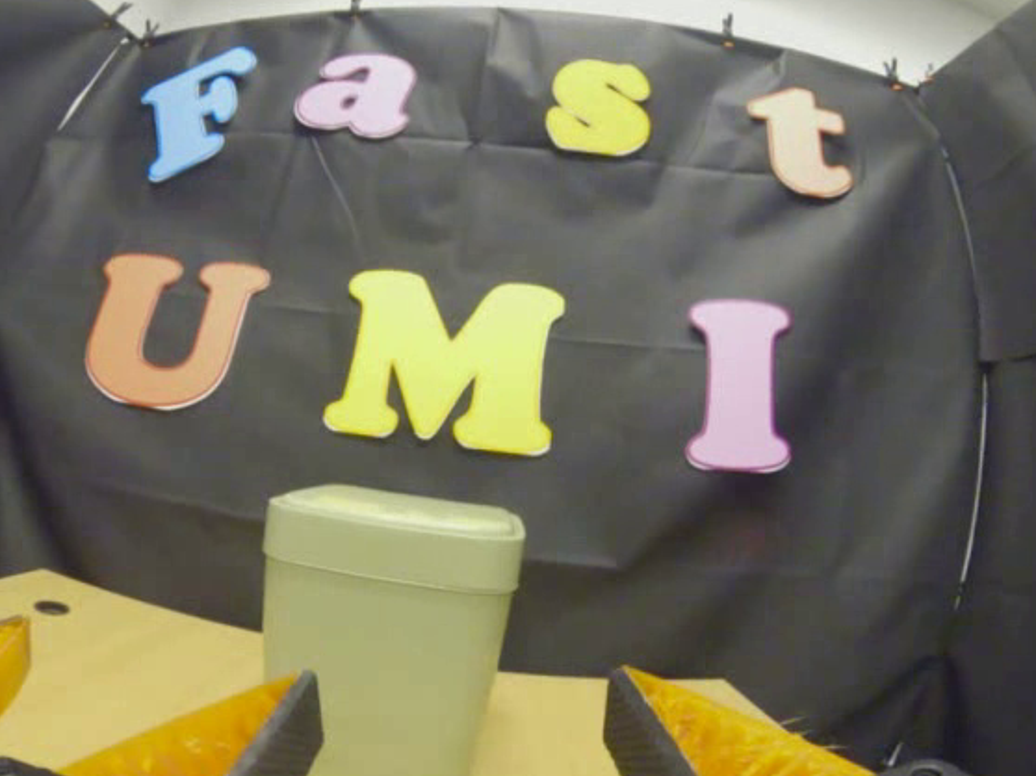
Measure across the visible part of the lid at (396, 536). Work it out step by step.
Real size ≈ 19.1 cm
Edge pixels: (266, 517), (521, 555)
Size in the image = √((521 - 266)² + (555 - 517)²) = 258 px
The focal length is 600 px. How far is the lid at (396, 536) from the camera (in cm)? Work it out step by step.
Distance = focal length × real size / size in the image = 600 × 19.1 / 258 = 44.4 cm
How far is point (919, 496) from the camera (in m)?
0.764
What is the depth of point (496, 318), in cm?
92.1
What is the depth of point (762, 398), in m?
0.826
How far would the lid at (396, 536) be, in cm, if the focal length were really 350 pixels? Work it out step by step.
Distance = focal length × real size / size in the image = 350 × 19.1 / 258 = 25.9 cm
